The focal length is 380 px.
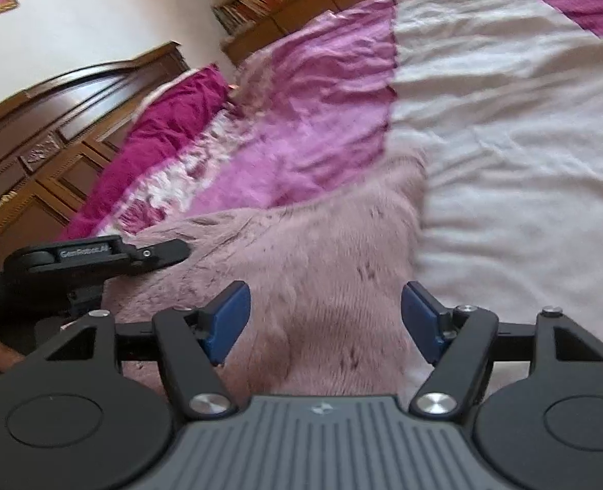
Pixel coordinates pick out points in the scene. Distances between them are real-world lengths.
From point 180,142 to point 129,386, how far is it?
3.594 ft

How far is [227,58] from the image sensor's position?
231.0cm

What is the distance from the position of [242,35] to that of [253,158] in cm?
193.6

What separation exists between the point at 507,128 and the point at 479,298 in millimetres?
183

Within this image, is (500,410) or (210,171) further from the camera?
(210,171)

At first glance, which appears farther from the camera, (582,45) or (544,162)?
(582,45)

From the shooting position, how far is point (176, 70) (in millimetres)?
1819

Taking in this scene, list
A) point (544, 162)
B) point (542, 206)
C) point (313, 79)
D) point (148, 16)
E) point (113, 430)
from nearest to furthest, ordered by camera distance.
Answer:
1. point (113, 430)
2. point (542, 206)
3. point (544, 162)
4. point (313, 79)
5. point (148, 16)

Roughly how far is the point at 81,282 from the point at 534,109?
0.390 meters

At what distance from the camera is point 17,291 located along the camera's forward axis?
194 millimetres

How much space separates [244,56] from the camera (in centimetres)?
226.6

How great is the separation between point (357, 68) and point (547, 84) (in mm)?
460

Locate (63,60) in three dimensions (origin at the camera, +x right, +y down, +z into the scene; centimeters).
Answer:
(-105.0, -75.3, 127.8)

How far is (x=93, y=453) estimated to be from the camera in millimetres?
44

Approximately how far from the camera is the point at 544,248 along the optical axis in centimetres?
19.0

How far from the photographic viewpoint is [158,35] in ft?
5.987

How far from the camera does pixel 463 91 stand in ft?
1.253

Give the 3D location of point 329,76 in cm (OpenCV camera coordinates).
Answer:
(5.7, -35.5, 75.5)

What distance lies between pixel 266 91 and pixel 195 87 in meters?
0.315

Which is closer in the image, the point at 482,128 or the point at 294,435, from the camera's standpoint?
the point at 294,435

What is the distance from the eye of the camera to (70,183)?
1.101 m

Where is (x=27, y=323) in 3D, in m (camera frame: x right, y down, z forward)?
(-0.194, 0.062, 0.217)

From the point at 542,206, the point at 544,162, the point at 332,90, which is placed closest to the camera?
the point at 542,206
